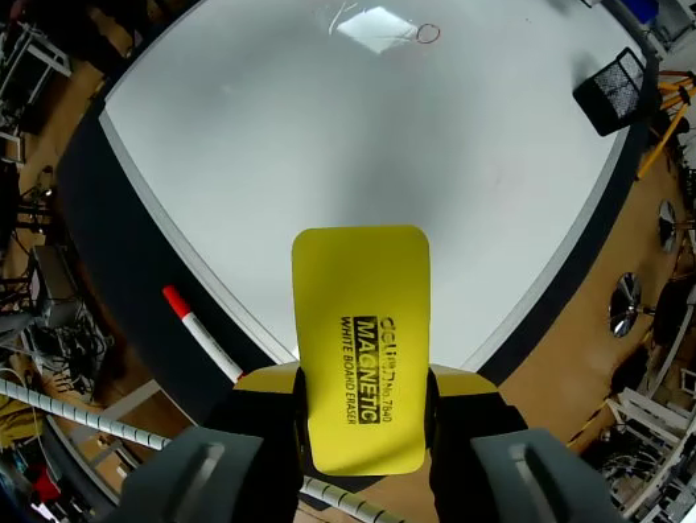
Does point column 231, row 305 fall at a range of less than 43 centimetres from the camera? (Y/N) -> Y.
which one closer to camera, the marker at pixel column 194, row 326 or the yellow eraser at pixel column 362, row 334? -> The yellow eraser.
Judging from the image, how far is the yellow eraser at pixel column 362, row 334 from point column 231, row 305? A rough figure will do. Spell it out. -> Nineteen centimetres.
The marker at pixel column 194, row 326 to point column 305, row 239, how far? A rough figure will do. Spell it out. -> Twenty-two centimetres.
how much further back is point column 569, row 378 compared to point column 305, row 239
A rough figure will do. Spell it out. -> Sixteen centimetres.
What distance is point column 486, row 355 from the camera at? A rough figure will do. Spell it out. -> Twenty-four centimetres.
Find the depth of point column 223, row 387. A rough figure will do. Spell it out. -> Twenty-five centimetres.
